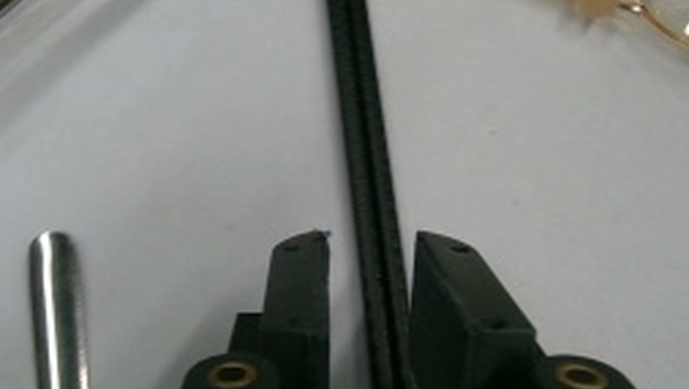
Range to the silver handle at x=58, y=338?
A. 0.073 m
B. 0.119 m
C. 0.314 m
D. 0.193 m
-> B
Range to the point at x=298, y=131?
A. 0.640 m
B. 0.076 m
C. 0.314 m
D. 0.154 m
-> D
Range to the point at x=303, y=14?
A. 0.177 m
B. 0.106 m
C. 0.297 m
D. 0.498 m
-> A
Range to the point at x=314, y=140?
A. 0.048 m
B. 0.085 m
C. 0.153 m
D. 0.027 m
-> C
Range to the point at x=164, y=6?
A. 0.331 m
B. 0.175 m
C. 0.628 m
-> B
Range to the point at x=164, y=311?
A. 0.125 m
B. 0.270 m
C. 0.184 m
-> A
